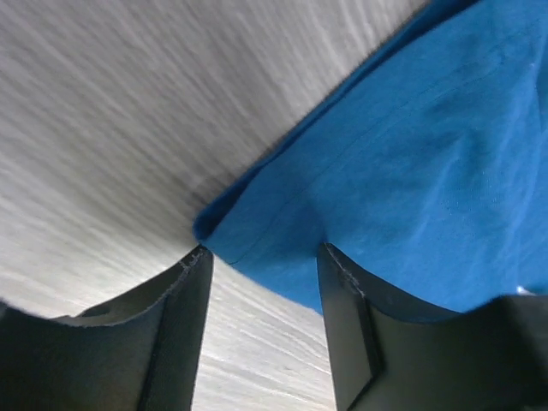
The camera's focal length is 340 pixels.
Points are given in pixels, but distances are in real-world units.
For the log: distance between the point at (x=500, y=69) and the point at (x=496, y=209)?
about 86 millimetres
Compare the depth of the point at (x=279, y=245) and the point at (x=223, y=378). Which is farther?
the point at (x=223, y=378)
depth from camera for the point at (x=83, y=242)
about 127 millimetres
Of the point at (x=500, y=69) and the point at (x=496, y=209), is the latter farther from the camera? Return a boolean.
true
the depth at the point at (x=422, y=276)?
about 211 millimetres
